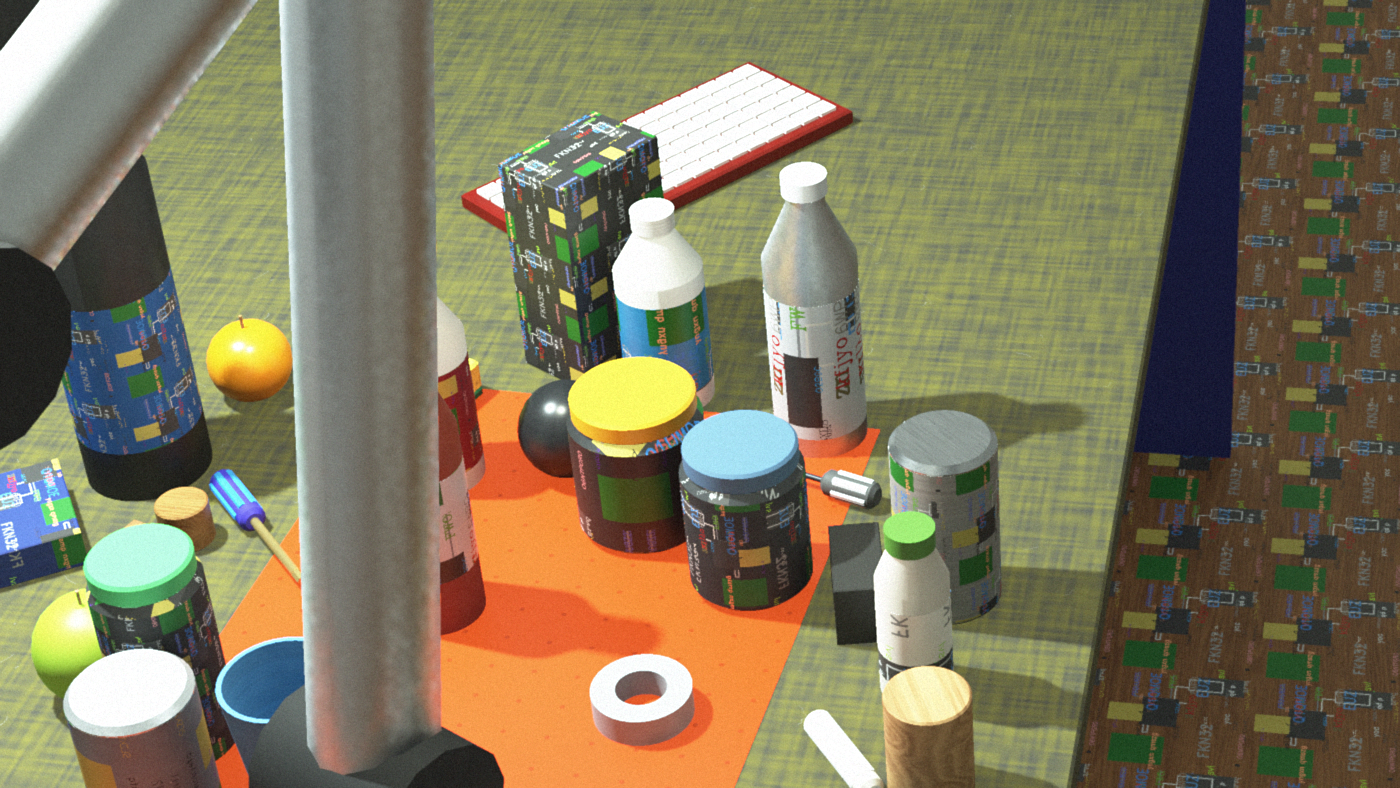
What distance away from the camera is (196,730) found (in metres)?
1.530

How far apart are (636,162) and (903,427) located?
1.107 feet

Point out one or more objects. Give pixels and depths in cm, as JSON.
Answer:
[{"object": "can", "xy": [955, 498], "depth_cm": 162.4}, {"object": "screwdriver", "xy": [248, 513], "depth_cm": 181.2}]

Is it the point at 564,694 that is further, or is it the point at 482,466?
the point at 482,466

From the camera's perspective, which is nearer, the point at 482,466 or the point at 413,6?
the point at 413,6

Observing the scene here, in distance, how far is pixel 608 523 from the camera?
1.753m

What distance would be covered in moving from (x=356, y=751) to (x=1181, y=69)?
3.666ft

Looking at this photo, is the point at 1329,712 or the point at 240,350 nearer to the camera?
the point at 240,350

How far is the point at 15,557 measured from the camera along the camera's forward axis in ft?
5.862

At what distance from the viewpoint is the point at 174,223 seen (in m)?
2.178

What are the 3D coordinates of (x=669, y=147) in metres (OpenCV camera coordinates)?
(-0.024, -0.198, 2.179)

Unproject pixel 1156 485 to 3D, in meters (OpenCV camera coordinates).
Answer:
(0.529, 0.106, 3.149)

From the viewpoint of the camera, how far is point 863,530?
1.699 meters

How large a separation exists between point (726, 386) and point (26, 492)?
1.598ft

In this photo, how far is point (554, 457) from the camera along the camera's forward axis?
1.808 m

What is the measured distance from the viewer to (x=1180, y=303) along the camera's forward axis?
10.090 ft

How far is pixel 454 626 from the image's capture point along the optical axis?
1715 mm

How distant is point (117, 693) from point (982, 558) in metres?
0.521
